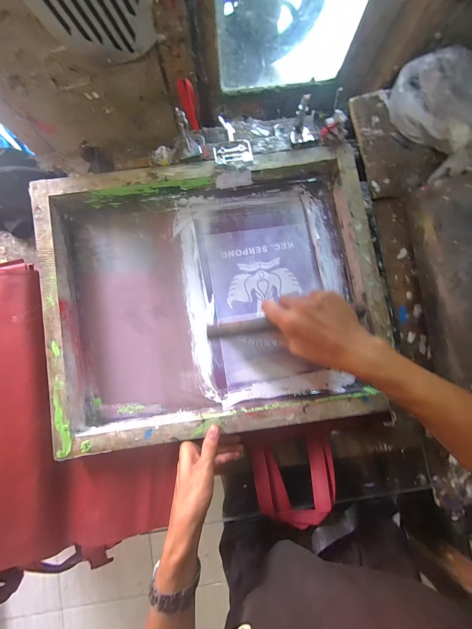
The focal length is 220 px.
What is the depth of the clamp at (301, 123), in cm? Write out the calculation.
Opposite edges: (303, 94), (310, 144)
True size ≈ 8.5 cm
Size in the image = √((310 − 303)² + (144 − 94)²) = 50 px
Depth = focal length × true size ÷ size in the image = 220 × 8.5 ÷ 50 = 37.4 cm
